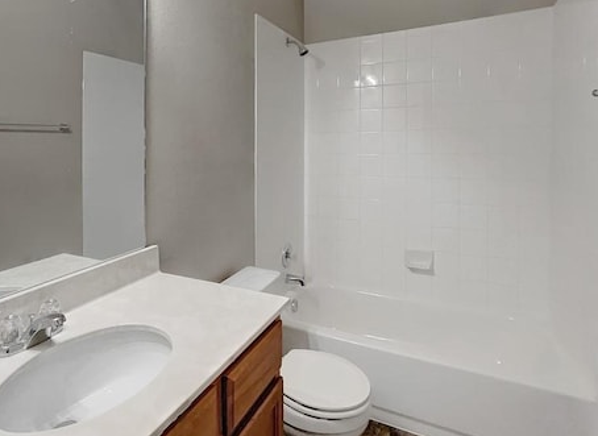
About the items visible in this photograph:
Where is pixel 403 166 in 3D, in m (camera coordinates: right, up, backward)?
(0.66, 0.33, -2.54)

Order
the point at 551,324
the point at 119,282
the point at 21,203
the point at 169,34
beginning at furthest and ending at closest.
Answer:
the point at 551,324 > the point at 169,34 > the point at 119,282 > the point at 21,203

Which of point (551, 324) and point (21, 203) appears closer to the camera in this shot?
point (21, 203)

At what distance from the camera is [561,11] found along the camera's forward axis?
2.04 meters

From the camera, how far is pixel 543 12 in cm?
219

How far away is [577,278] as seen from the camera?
6.14 feet

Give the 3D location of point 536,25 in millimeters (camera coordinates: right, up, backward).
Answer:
(1273, 1045, -2208)

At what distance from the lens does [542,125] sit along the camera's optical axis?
2242 mm

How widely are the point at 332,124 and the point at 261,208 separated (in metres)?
0.91

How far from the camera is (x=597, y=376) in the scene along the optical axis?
1.61 metres

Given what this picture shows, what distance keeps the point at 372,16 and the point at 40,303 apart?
2.54 meters

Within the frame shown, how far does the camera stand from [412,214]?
2540 mm

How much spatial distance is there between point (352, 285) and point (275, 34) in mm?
1700

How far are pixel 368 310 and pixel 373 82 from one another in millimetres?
1508

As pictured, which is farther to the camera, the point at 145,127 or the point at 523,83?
the point at 523,83

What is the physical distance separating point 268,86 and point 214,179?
781mm

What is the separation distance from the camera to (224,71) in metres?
1.77

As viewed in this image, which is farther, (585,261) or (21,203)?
(585,261)

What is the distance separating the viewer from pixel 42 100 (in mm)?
975

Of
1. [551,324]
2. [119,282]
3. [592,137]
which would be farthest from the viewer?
[551,324]

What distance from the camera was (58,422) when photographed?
0.79 meters

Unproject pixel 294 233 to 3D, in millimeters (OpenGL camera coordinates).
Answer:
(-47, -109, -2648)

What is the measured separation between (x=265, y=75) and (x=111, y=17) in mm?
1076
